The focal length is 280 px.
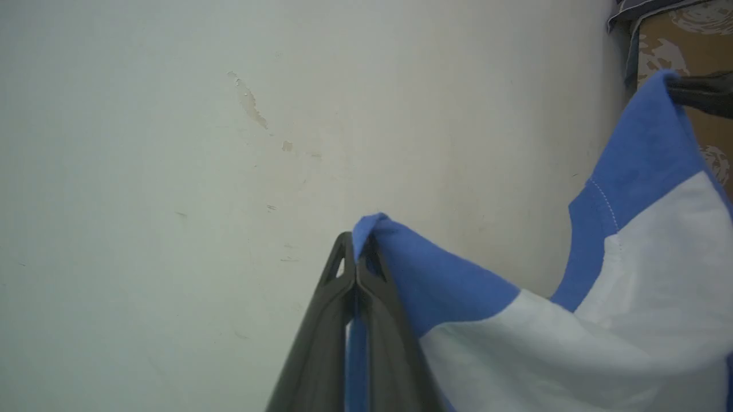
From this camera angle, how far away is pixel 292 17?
0.394 m

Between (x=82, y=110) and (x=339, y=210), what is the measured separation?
356 mm

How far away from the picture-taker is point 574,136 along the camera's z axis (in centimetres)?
75.9

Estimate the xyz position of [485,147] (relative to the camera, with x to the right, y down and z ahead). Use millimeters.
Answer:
(261, -157, 614)

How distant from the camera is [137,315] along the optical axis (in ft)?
1.268

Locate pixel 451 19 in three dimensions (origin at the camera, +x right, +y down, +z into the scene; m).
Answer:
(0.157, -0.371, 0.513)

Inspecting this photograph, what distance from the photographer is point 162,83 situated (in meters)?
0.343

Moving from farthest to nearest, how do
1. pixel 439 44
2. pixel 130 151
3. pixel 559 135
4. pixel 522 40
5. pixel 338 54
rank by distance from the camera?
pixel 559 135 > pixel 522 40 > pixel 439 44 > pixel 338 54 > pixel 130 151

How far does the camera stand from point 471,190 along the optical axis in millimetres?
618

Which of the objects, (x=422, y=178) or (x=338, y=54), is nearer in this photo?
(x=338, y=54)

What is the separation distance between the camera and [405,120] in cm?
51.0

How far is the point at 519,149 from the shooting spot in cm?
66.5

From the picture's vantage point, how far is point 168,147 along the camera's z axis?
0.361 metres

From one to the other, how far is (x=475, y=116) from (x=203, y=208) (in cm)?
53.4

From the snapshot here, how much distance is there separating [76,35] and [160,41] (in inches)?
3.39

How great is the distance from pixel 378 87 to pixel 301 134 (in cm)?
15.6
